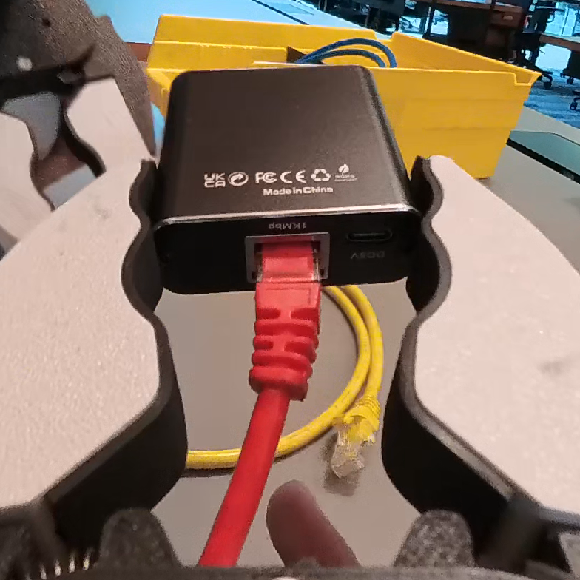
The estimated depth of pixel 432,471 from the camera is 7.6 cm.
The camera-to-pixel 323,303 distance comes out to 32.8 cm.
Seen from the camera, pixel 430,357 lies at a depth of 8.1 cm.
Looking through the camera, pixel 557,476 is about 6.9 cm away.
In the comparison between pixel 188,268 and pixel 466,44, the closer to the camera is pixel 188,268.
